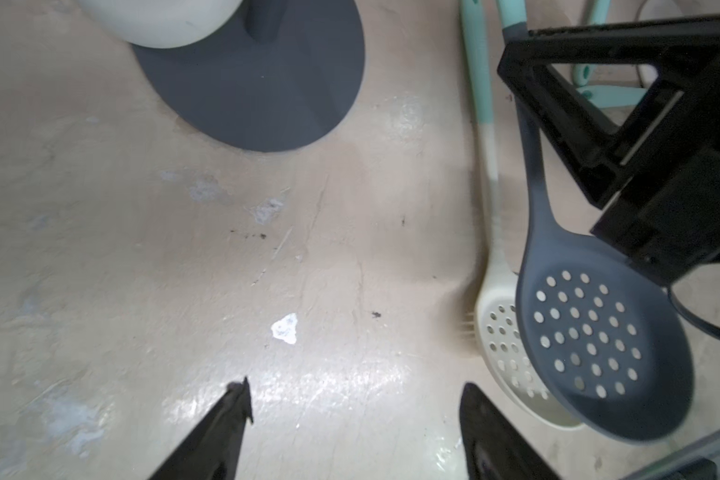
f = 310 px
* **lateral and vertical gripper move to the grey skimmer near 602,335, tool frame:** 5.2 in right, 1.5 in down
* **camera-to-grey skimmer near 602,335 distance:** 6.6 in
